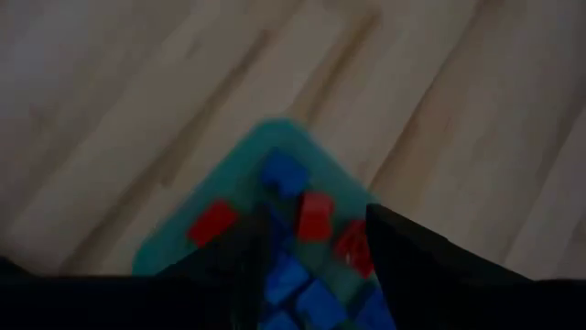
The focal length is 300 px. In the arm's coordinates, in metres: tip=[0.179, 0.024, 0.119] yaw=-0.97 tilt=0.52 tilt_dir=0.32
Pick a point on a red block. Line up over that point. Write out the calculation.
Red block: at (218, 216)
Going straight down, the gripper lands at: (286, 216)
Gap right in the image ≈ -0.047 m
Gap up in the image ≈ 0.000 m
Image right, in the arm's axes = (cos(yaw), sin(yaw)) = (cos(-0.97), sin(-0.97)) = (0.565, -0.825)
Image up, in the arm's axes = (-sin(yaw), cos(yaw)) = (0.825, 0.565)
Move = gap right · image right + gap up · image up = -0.047 · (0.565, -0.825) + 0.000 · (0.825, 0.565) = (-0.027, 0.039) m
Goal = tip + move = (0.179, 0.024) + (-0.027, 0.039) = (0.152, 0.063) m
Length of the move = √((-0.027)² + 0.039²) = 0.047 m
Lined up already (within 0.02 m)? 0.047 ≥ 0.02, so no
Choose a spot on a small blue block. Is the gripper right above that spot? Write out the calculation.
Small blue block: at (286, 174)
Going straight down, the gripper lands at: (286, 216)
Gap right in the image ≈ -0.002 m
Gap up in the image ≈ 0.028 m
Image right, in the arm's axes = (cos(yaw), sin(yaw)) = (cos(-0.97), sin(-0.97)) = (0.565, -0.825)
Image up, in the arm's axes = (-sin(yaw), cos(yaw)) = (0.825, 0.565)
Move = gap right · image right + gap up · image up = -0.002 · (0.565, -0.825) + 0.028 · (0.825, 0.565) = (0.022, 0.017) m
Goal = tip + move = (0.179, 0.024) + (0.022, 0.017) = (0.201, 0.041) m
Length of the move = √(0.022² + 0.017²) = 0.028 m
Lined up (within 0.02 m)? 0.028 ≥ 0.02, so no
